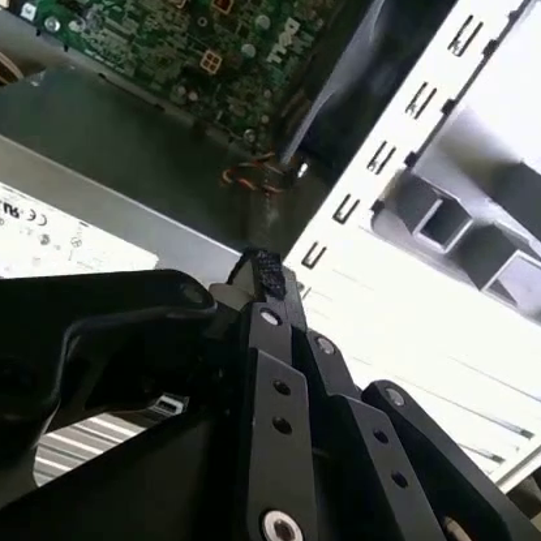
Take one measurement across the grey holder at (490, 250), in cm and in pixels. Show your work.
Physical span ≈ 4.2 cm
Opposite edges: (478, 286), (520, 240)
Span in the image = √((520 - 478)² + (286 - 240)²) = 62 px
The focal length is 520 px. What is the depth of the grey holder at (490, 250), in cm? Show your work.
Distance = focal length · physical span / span in the image = 520 · 4.2 / 62 = 35.2 cm
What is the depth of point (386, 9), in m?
0.173
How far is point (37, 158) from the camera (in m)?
0.198
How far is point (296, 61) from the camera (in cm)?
31.0
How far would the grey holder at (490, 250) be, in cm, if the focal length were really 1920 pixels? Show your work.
Distance = focal length · physical span / span in the image = 1920 · 4.2 / 62 = 130.1 cm
